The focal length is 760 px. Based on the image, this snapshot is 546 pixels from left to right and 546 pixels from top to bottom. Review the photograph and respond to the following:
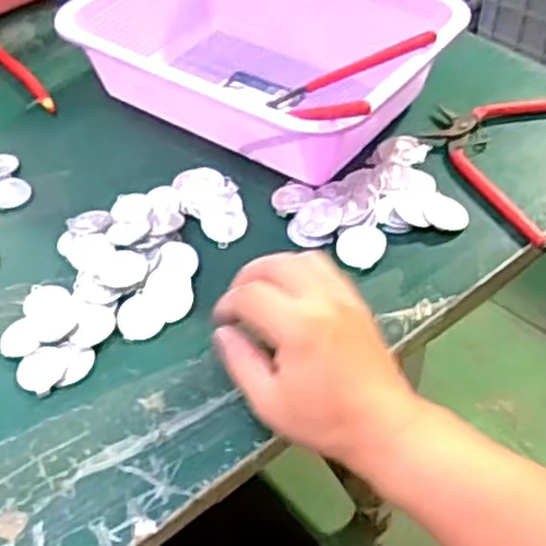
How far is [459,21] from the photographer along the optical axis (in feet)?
1.771

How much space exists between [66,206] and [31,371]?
0.145m

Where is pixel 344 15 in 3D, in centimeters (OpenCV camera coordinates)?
(5.6, -20.4, 61.3)

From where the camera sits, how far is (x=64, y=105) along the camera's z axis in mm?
606

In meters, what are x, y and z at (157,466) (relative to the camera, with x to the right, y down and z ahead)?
(-0.060, 0.101, 0.390)

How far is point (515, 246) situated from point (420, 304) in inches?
3.11

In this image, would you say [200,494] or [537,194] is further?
[537,194]

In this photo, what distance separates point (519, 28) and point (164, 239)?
150.2cm

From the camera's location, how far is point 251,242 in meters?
0.497

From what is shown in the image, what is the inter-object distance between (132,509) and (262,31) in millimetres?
444

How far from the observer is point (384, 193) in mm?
513

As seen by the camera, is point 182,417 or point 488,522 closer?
point 488,522

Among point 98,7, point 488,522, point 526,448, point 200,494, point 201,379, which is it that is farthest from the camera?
point 526,448

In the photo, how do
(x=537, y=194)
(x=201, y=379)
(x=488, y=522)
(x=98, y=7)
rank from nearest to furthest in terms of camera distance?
(x=488, y=522) → (x=201, y=379) → (x=537, y=194) → (x=98, y=7)

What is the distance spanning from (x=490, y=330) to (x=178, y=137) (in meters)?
0.795

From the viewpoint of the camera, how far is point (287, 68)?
631mm

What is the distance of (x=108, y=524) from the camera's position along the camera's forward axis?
36.9cm

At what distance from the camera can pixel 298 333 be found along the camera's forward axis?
0.361 metres

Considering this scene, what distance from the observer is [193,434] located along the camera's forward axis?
0.404m

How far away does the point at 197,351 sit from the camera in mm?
440

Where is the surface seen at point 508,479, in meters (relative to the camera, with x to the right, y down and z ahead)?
(0.103, 0.091, 0.338)

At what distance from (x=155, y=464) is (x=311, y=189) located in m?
0.224

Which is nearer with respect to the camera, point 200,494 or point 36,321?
point 200,494
